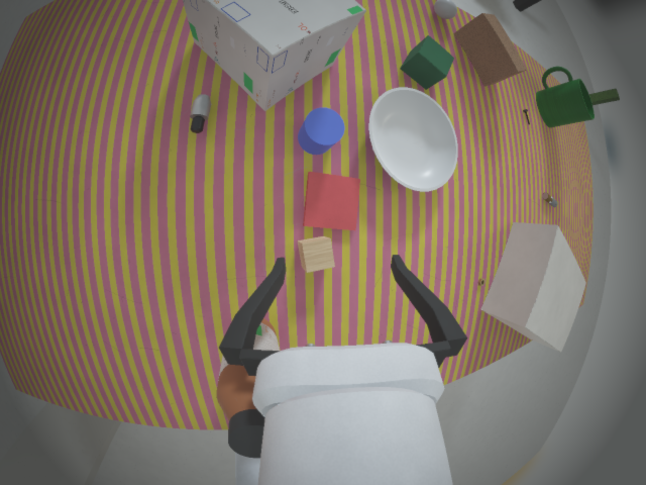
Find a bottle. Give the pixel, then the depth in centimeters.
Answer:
(240, 398), 12.1 centimeters

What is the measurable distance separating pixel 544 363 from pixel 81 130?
119.48 inches

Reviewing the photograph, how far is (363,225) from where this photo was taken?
249 millimetres

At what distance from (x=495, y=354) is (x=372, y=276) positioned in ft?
0.987

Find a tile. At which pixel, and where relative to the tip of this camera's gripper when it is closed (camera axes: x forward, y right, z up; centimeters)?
(331, 201), offset (4.1, -0.4, 5.3)

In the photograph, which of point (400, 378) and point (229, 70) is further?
point (229, 70)

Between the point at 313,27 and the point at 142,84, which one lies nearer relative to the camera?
the point at 313,27

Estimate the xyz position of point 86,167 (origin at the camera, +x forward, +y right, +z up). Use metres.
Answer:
(0.169, -0.238, 0.076)

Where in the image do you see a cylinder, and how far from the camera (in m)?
(320,130), 0.194 m

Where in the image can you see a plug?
(200, 112)

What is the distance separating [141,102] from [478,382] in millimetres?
1914

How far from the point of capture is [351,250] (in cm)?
24.9

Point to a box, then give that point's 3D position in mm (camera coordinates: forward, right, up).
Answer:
[273,39], at (123, -31, 127)

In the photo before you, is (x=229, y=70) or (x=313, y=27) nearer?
(x=313, y=27)

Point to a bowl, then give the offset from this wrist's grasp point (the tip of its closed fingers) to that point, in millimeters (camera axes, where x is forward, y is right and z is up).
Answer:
[413, 138], offset (61, 87, 128)

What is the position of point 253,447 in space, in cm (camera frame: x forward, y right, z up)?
(10.3, -3.7, -11.0)

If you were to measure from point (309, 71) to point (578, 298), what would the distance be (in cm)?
55.5

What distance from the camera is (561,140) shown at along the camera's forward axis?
360 millimetres

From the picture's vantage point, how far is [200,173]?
0.672ft

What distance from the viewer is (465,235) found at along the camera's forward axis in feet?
0.943

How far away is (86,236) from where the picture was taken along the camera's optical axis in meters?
0.177

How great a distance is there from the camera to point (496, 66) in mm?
240

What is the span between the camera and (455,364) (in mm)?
311
